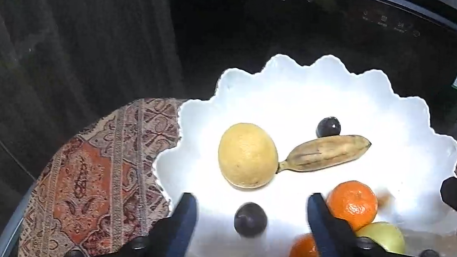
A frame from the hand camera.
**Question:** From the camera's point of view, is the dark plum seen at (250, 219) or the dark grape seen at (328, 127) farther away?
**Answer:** dark grape

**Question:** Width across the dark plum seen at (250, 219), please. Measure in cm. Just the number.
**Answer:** 2.8

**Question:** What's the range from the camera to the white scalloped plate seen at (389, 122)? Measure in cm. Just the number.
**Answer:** 24.5

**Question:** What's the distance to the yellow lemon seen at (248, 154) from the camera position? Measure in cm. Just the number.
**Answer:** 19.3

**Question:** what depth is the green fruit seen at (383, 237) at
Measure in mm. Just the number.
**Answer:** 145

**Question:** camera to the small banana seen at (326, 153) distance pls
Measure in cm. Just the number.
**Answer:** 22.3

